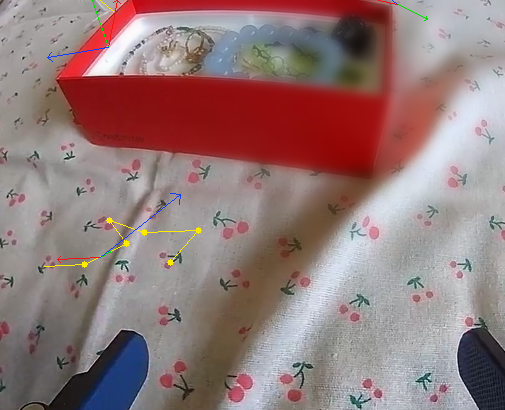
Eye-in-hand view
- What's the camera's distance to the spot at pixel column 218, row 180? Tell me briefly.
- Looks like 20.4 cm.
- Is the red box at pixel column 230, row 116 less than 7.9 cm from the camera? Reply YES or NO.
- NO.
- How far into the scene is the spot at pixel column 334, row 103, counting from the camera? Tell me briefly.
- I'd estimate 15.3 cm.
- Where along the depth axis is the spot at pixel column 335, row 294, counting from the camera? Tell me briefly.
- Its depth is about 15.9 cm.
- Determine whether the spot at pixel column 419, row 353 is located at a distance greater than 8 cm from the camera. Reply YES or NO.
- YES.
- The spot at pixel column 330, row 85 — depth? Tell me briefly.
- Somewhere near 17.5 cm.
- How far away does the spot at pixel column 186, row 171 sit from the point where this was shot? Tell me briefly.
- It's roughly 20.9 cm from the lens.
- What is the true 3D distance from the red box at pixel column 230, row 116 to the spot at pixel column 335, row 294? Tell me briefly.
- That's roughly 9.8 cm.
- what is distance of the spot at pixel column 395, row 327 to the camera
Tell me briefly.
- Depth: 14.6 cm.
